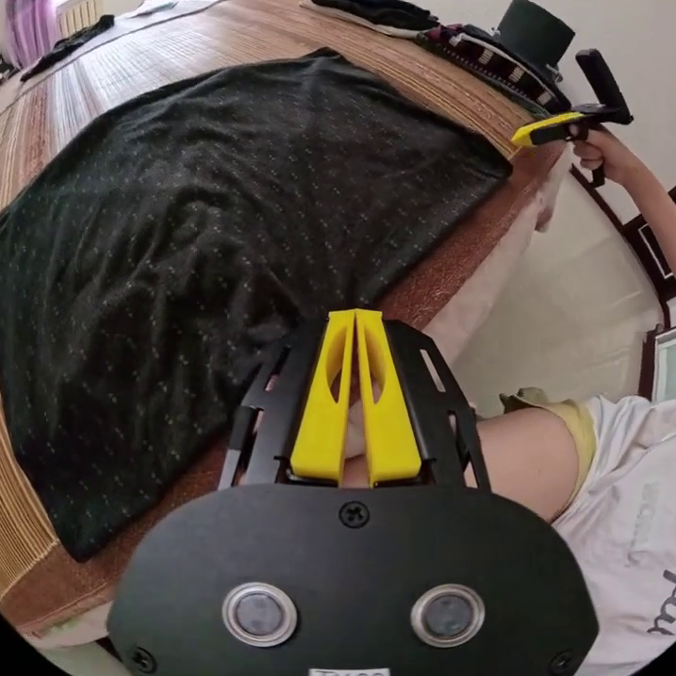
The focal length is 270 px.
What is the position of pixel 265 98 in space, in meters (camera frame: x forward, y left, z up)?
(0.319, 0.129, 0.391)

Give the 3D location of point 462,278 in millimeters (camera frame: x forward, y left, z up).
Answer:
(285, -147, 68)

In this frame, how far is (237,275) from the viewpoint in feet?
0.805

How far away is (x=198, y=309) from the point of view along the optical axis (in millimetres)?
228

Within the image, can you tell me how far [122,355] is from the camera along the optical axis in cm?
19.9

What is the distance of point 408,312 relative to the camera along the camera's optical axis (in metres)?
0.264

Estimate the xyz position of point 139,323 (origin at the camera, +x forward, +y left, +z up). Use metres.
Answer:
(0.211, 0.188, 0.009)

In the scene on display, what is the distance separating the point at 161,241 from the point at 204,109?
0.273 metres

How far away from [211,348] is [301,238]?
0.145 m

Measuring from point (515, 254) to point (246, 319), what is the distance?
37.6cm

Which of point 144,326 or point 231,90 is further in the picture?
point 231,90

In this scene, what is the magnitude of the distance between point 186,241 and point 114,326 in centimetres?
11.3

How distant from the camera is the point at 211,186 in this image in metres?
0.267

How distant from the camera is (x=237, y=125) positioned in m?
0.297

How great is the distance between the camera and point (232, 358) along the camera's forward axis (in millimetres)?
218

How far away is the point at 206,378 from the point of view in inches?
8.22

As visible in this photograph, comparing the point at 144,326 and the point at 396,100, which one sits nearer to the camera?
the point at 144,326

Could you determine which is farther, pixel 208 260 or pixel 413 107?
pixel 413 107

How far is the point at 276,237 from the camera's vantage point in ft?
0.870

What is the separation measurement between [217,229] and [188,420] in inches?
7.56

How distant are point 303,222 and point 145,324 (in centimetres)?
19.4
